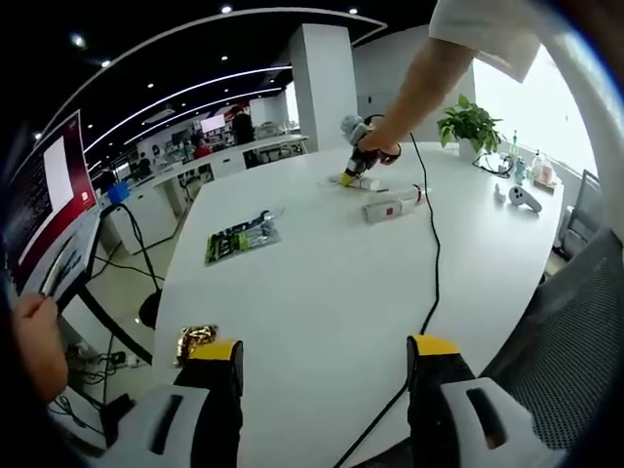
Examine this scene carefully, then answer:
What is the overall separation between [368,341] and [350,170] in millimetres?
442

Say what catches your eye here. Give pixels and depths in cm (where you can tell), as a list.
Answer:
- power strip (393, 206): 40.0 cm
- white controller (525, 198)
- black cable (437, 258)
- potted plant (471, 125): 69.9 cm
- tabletop (322, 273): 30.0 cm

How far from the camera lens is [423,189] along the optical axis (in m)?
0.453

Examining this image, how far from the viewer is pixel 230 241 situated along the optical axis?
0.403m

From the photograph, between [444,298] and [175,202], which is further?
[175,202]

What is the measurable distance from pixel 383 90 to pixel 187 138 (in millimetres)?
4910

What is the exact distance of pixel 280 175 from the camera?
0.781 meters

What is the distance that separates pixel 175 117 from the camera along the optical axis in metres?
3.969

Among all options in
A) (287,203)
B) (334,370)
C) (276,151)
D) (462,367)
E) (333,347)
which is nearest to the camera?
(462,367)

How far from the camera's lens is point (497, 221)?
0.354 metres

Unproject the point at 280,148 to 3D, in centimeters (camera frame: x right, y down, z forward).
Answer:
(-83.4, -196.8, 373.9)

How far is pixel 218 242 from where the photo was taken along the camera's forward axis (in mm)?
408

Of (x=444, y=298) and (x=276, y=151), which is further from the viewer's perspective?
(x=276, y=151)

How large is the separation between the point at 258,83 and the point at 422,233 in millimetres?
6529

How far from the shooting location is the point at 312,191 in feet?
1.890

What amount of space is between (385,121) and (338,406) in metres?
0.494

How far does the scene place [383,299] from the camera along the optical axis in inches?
9.72

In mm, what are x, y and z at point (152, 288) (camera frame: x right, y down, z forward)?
(-1559, 379, 1394)
